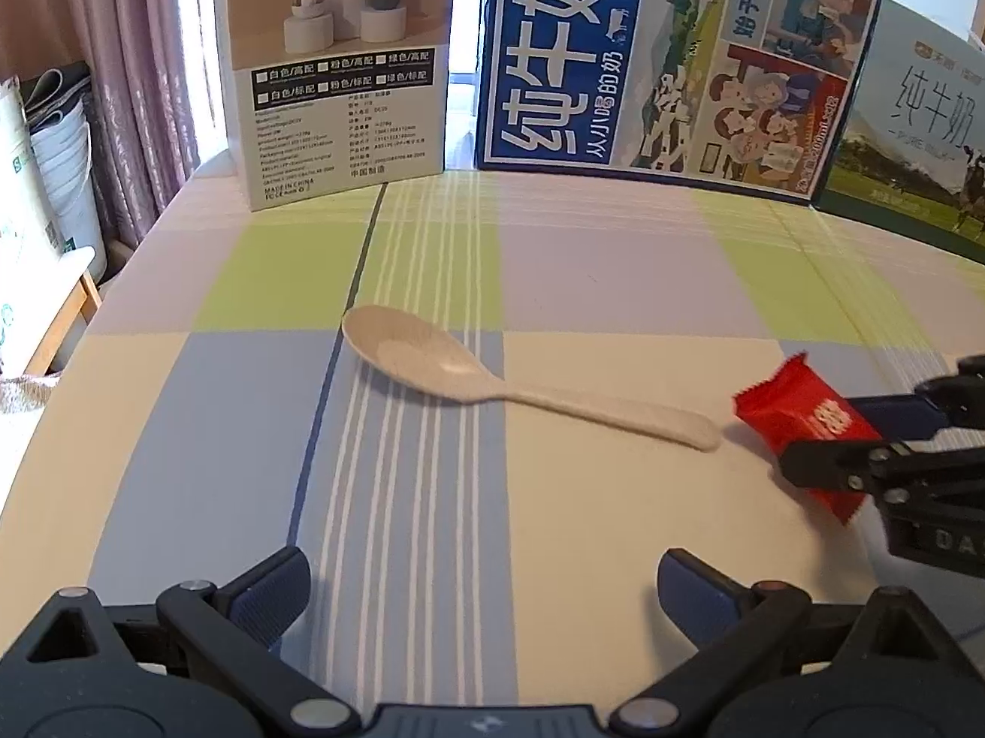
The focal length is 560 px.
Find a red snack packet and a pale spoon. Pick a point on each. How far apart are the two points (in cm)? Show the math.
Red snack packet: pixel (794, 405), depth ≈ 18.5 cm
Pale spoon: pixel (418, 354), depth ≈ 22.0 cm
Gap in the image plane ≈ 14.1 cm
Depth gap = 22.0 - 18.5 = 3.5 cm
Straight-line distance = sqrt(gap in the image plane^2 + depth gap^2) = sqrt(14.1^2 + 3.5^2) = 14.5 cm
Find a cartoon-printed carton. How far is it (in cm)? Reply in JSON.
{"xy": [656, 60], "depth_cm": 28.9}
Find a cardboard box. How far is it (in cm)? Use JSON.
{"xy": [335, 33], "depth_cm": 24.0}
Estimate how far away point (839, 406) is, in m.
0.178
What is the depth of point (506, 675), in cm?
14.9
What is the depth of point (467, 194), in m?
0.323
